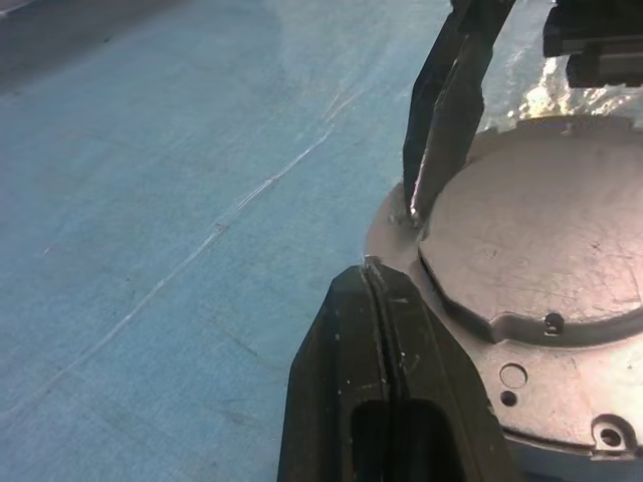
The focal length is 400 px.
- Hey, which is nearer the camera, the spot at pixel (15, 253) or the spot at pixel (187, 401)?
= spot at pixel (187, 401)
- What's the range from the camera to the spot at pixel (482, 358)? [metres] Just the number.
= 0.084
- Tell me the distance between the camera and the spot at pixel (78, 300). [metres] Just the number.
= 0.153
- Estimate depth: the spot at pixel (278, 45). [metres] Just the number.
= 0.303
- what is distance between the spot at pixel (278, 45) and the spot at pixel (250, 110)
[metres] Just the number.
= 0.098
